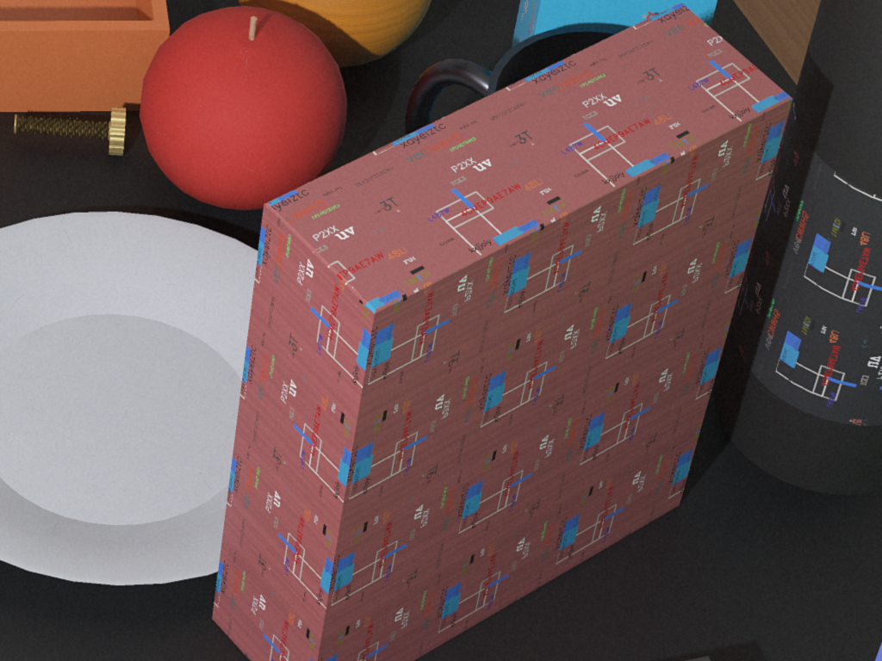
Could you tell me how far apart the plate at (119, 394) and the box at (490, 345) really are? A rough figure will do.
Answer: They're about 9 inches apart.
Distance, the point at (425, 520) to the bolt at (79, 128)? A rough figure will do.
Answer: The distance is about 11 inches.
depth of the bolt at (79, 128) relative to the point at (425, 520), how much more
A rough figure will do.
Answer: by 8 inches
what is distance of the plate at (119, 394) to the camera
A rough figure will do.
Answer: It's about 50 inches away.
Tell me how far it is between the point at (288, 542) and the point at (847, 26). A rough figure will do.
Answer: They're about 10 inches apart.
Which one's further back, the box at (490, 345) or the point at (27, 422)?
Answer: That would be the point at (27, 422).
